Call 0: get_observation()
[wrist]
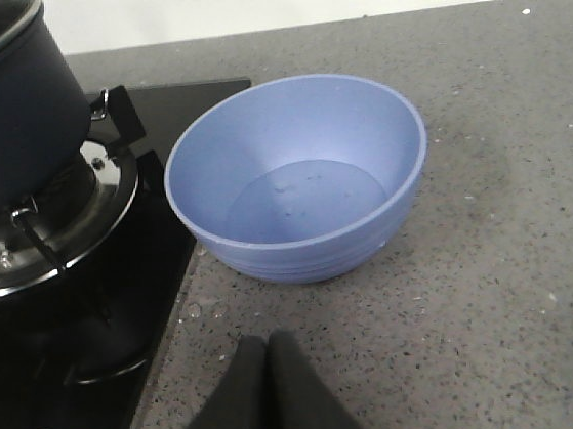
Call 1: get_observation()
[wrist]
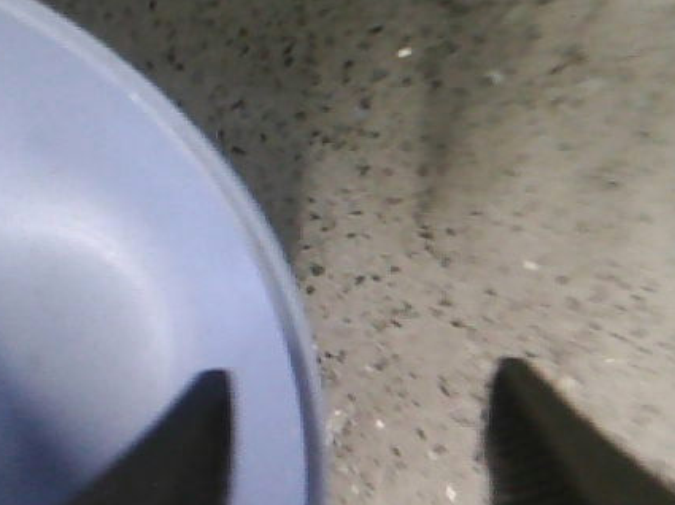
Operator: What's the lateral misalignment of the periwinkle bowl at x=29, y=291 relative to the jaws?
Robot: Left: 7.4 cm.
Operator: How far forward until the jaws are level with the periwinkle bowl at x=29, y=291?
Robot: 5.7 cm.
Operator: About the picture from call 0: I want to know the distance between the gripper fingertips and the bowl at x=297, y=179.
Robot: 25.2 cm.
